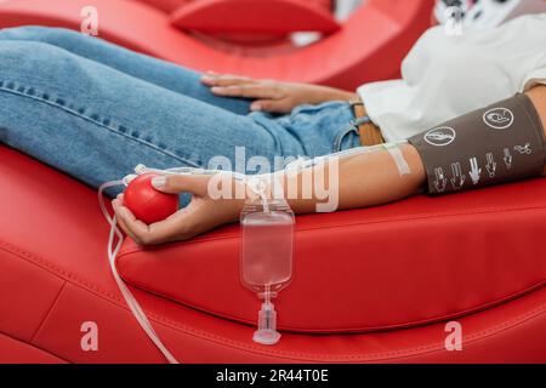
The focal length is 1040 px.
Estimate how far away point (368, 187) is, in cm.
122.9
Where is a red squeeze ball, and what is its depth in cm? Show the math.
Pixel: (148, 200)
Edges: (128, 187), (171, 214)
Apparent span = sqrt((171 - 128)^2 + (214 - 187)^2) = 51 px
Actual span: about 5.9 cm
Distance from the camera = focal length * actual span / apparent span = 1040 * 5.9 / 51 = 120.3 cm
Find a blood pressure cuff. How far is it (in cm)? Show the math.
Pixel: (483, 147)
Edges: (424, 164), (541, 130)
Apparent span = sqrt((541 - 424)^2 + (164 - 130)^2) = 122 px
Actual span: about 14.5 cm
Distance from the camera = focal length * actual span / apparent span = 1040 * 14.5 / 122 = 123.6 cm
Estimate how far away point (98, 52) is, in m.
1.48
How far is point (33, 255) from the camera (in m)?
1.20
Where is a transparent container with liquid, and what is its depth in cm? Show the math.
Pixel: (267, 258)
Edges: (266, 343), (267, 199)
Apparent span = sqrt((267 - 266)^2 + (343 - 199)^2) = 144 px
Actual span: about 17.0 cm
Distance from the camera = focal length * actual span / apparent span = 1040 * 17.0 / 144 = 122.8 cm
